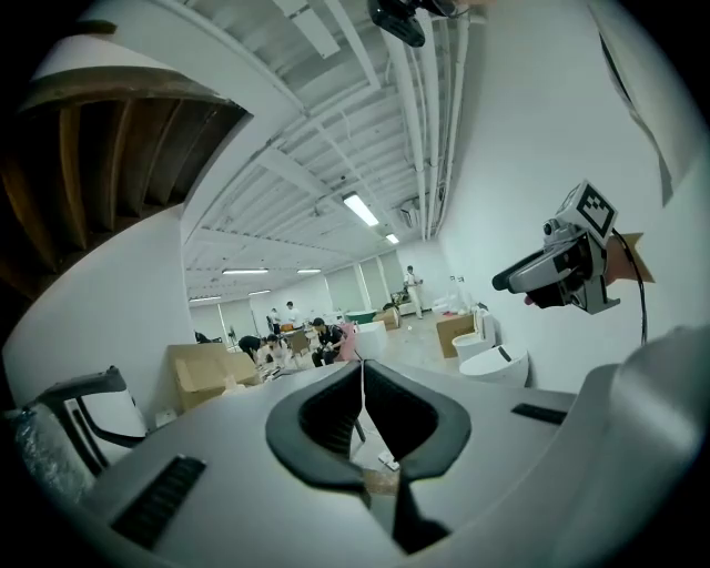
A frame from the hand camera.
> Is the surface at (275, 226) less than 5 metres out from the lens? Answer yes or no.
yes
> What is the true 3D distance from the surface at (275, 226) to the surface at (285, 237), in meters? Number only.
0.53
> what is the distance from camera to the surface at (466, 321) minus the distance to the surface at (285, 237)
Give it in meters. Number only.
-0.76
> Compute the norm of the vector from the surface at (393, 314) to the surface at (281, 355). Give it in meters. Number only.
3.09
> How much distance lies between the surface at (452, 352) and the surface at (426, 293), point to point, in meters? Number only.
2.05
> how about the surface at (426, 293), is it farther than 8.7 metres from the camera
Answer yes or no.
no
